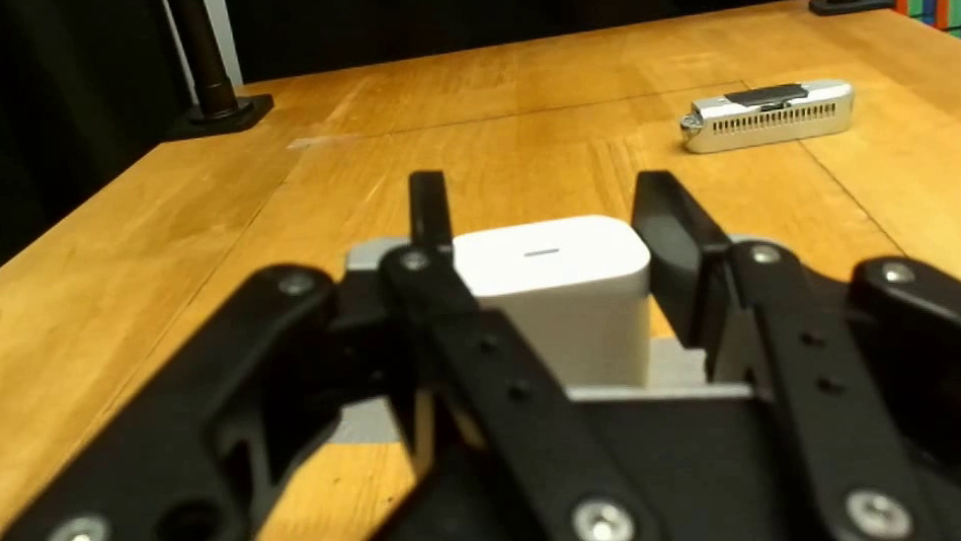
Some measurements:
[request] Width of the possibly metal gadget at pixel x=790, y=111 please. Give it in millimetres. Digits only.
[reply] 30
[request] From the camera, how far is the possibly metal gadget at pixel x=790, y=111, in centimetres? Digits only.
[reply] 40.3
